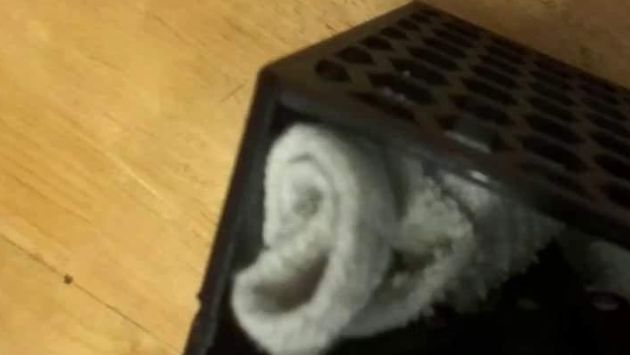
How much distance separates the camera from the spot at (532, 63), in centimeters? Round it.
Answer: 19 cm
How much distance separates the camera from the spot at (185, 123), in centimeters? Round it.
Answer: 28 cm
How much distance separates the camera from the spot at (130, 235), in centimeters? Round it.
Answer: 31 cm
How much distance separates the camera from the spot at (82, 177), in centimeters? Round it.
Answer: 30 cm
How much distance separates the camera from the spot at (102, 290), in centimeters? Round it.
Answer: 32 cm
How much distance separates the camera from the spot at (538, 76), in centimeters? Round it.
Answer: 19 cm
